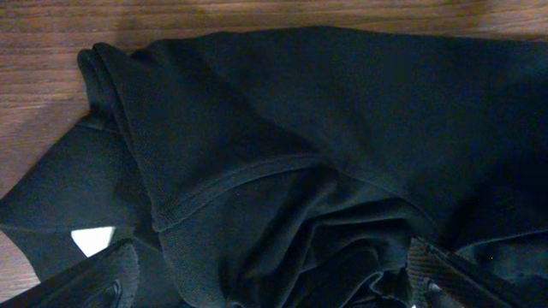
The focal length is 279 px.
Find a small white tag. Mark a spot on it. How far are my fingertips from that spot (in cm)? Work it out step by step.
Where the fingertips would meet: pixel (272, 253), depth ≈ 9.5 cm
Small white tag: pixel (92, 239), depth ≈ 16.2 cm
Ahead = object depth - fingertip depth = 16.2 - 9.5 = 6.7 cm
Right of the fingertips ≈ -10.6 cm
Down from the fingertips ≈ 1.7 cm
Distance = √(ahead² + right² + down²) = √(6.7² + (-10.6)² + 1.7²) = 12.7 cm
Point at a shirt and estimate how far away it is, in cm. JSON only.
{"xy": [343, 112], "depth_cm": 14.9}
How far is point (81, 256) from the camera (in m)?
0.165
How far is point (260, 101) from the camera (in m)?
0.143
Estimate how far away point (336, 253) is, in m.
0.152
